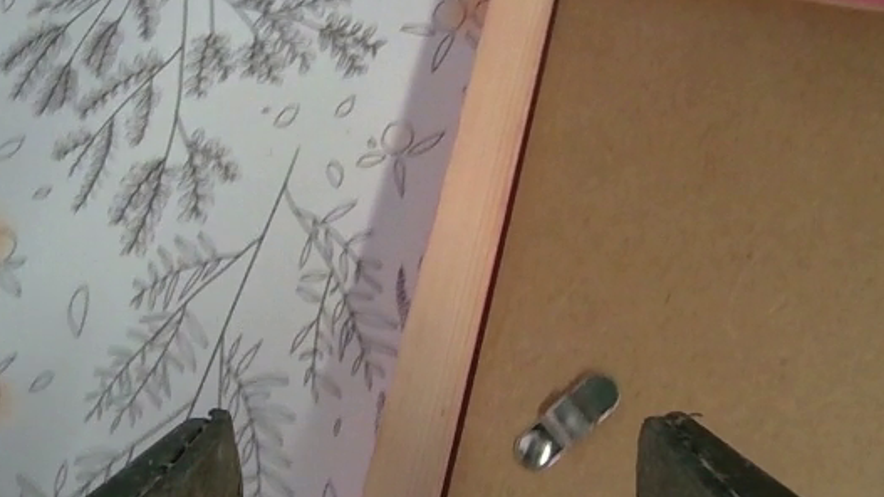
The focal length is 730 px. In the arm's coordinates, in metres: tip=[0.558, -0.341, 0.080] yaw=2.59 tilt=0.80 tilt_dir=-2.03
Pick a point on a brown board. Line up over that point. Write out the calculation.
Brown board: pixel (816, 244)
Spot straight below the gripper: (459, 458)
Gap right in the picture ≈ 0.074 m
Gap up in the picture ≈ 0.041 m
Picture right, in the arm's axes = (cos(yaw), sin(yaw)) = (cos(2.59), sin(2.59)) = (-0.852, 0.524)
Picture up, in the arm's axes = (-sin(yaw), cos(yaw)) = (-0.524, -0.852)
Move = gap right × picture right + gap up × picture up = 0.074 × (-0.852, 0.524) + 0.041 × (-0.524, -0.852) = (-0.085, 0.004) m
Target = tip + move = (0.558, -0.341) + (-0.085, 0.004) = (0.473, -0.337) m
Distance to move = √((-0.085)² + 0.004²) = 0.085 m
Lined up to begin with (within 0.02 m)? 0.085 ≥ 0.02, so no
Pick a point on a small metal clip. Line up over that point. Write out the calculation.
Small metal clip: pixel (582, 405)
Spot straight below the gripper: (459, 458)
Gap right in the picture ≈ 0.024 m
Gap up in the picture ≈ 0.010 m
Picture right, in the arm's axes = (cos(yaw), sin(yaw)) = (cos(2.59), sin(2.59)) = (-0.852, 0.524)
Picture up, in the arm's axes = (-sin(yaw), cos(yaw)) = (-0.524, -0.852)
Move = gap right × picture right + gap up × picture up = 0.024 × (-0.852, 0.524) + 0.010 × (-0.524, -0.852) = (-0.026, 0.004) m
Target = tip + move = (0.558, -0.341) + (-0.026, 0.004) = (0.532, -0.337) m
Distance to move = √((-0.026)² + 0.004²) = 0.026 m
Lined up to begin with (within 0.02 m)? 0.026 ≥ 0.02, so no
